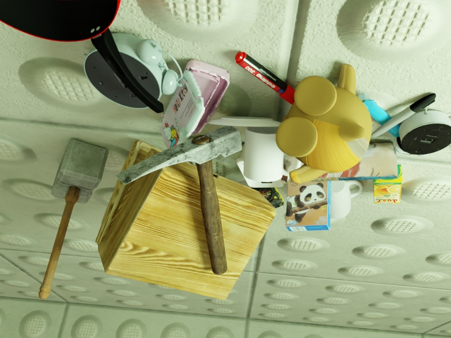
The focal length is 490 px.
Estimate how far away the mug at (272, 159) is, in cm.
90.7
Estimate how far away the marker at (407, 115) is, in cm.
85.0
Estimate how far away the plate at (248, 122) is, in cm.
86.5
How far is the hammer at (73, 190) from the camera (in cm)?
103.8
